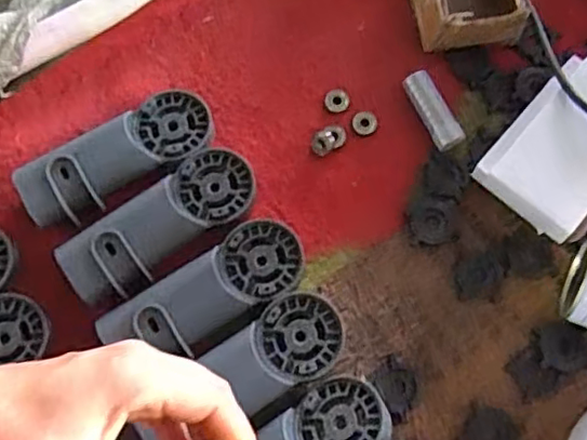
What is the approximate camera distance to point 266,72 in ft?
1.941

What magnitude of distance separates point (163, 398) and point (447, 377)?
287 mm

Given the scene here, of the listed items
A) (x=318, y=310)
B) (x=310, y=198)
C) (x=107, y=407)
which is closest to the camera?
(x=107, y=407)

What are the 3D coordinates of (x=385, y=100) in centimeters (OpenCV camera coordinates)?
(8.4, -10.9, 57.7)

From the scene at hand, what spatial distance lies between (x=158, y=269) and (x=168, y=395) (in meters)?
0.244

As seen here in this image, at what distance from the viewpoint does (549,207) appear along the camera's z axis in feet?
1.610

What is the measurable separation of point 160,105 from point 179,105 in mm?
17

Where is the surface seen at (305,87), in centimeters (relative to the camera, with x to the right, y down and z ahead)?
(1.1, -12.2, 58.4)

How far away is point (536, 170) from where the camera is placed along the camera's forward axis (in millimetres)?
492

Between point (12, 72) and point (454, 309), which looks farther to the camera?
point (12, 72)

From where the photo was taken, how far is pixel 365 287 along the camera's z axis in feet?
1.749

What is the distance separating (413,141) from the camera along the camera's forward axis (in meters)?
0.562

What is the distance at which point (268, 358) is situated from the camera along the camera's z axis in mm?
495

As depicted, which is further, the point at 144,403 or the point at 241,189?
the point at 241,189

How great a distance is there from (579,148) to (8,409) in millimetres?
420

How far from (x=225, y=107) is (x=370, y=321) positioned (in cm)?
23.2

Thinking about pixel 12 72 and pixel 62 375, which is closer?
pixel 62 375

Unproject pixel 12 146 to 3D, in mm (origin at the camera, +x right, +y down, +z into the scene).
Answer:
(-242, -64, 571)

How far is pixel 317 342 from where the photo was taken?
49.9cm

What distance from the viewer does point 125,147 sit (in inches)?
21.29

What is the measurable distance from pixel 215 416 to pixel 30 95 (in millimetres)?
429

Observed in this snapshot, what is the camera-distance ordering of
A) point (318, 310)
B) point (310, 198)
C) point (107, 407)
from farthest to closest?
point (310, 198)
point (318, 310)
point (107, 407)

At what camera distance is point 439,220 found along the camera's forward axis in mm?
538
